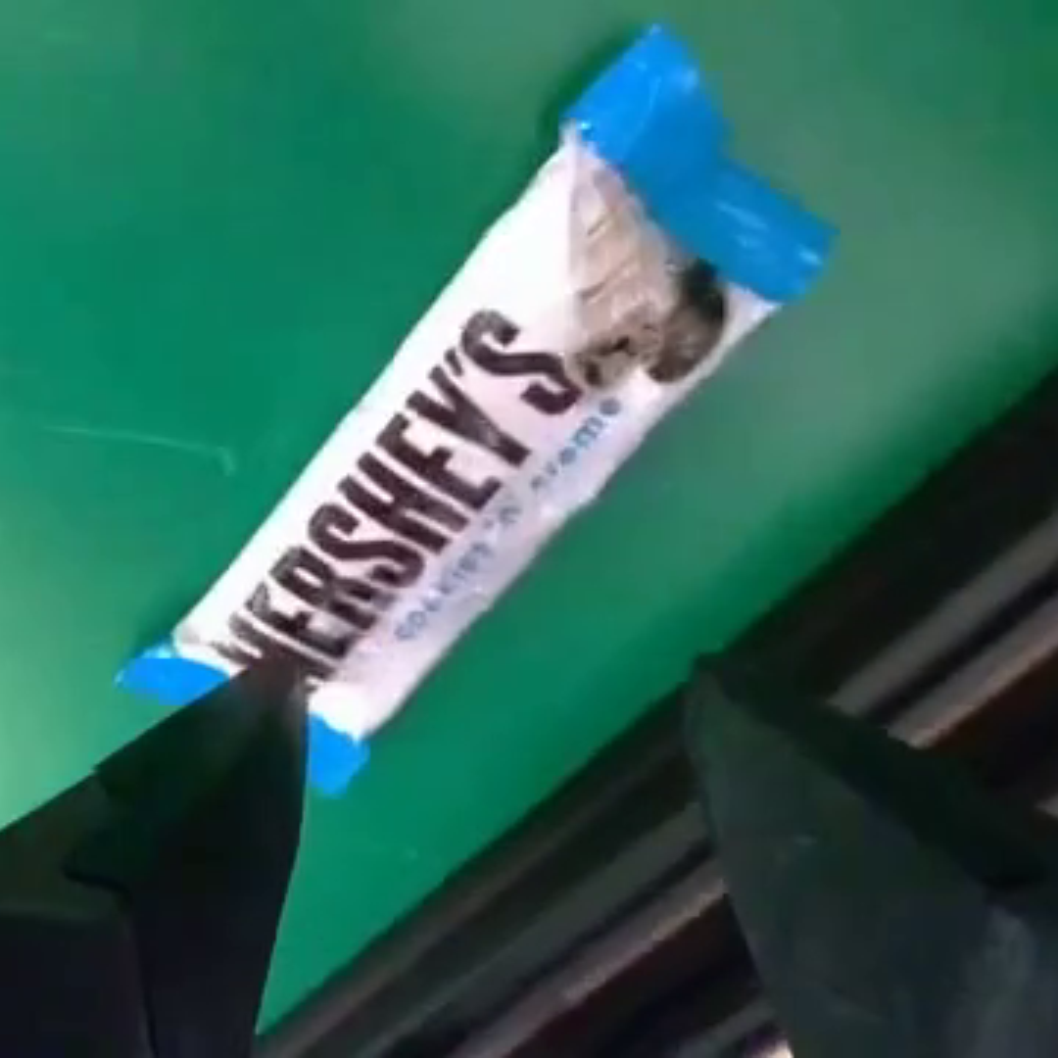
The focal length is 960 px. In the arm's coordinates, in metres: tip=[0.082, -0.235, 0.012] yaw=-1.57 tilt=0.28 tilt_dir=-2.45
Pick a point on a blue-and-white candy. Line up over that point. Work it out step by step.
Blue-and-white candy: at (462, 442)
Going straight down, the gripper lands at: (477, 614)
Gap right in the image ≈ -0.003 m
Gap up in the image ≈ 0.025 m
Image right, in the arm's axes = (cos(yaw), sin(yaw)) = (cos(-1.57), sin(-1.57)) = (0.001, -1.000)
Image up, in the arm's axes = (-sin(yaw), cos(yaw)) = (1.000, 0.001)
Move = gap right × image right + gap up × image up = -0.003 × (0.001, -1.000) + 0.025 × (1.000, 0.001) = (0.025, 0.003) m
Target = tip + move = (0.082, -0.235) + (0.025, 0.003) = (0.107, -0.232) m
Distance to move = √(0.025² + 0.003²) = 0.025 m
Lined up before moving (within 0.02 m)? 0.025 ≥ 0.02, so no
